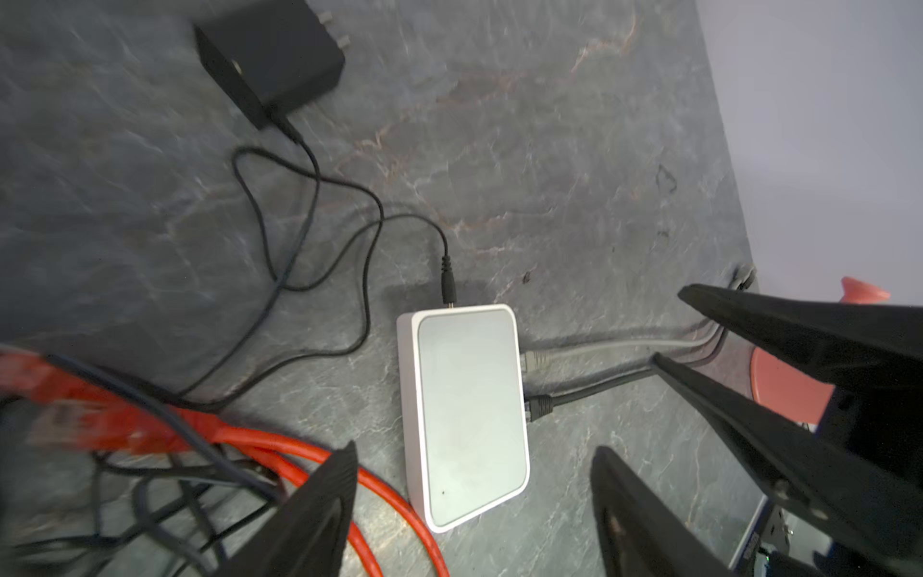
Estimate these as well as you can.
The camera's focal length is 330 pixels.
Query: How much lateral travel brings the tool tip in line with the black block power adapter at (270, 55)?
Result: Left 0.083 m.
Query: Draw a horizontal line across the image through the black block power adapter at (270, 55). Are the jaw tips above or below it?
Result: Below.
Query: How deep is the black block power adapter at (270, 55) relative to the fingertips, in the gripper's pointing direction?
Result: 0.106 m.
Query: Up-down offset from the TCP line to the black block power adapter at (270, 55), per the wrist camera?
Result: Up 0.108 m.
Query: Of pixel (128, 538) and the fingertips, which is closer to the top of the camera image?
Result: The fingertips.
